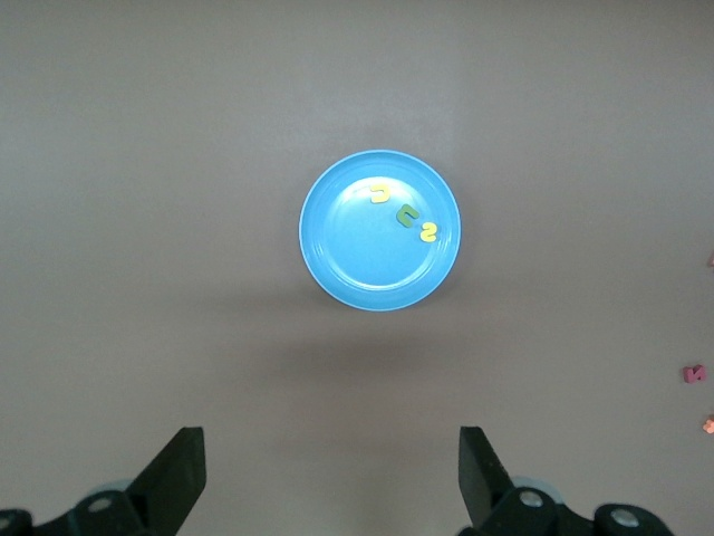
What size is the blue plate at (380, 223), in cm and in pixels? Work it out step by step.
True size ≈ 19.7 cm
Opposite edges: (299, 230), (460, 230)
Size in the image = 460 - 299 = 161 px
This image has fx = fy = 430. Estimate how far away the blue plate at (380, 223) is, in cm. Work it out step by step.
Distance from the camera = focal length * true size / size in the image = 430 * 19.7 / 161 = 52.6 cm
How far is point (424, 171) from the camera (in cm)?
52.5
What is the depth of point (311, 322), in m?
0.571
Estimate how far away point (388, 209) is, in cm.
54.2
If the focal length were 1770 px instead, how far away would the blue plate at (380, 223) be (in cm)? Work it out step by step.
Distance from the camera = focal length * true size / size in the image = 1770 * 19.7 / 161 = 216.6 cm
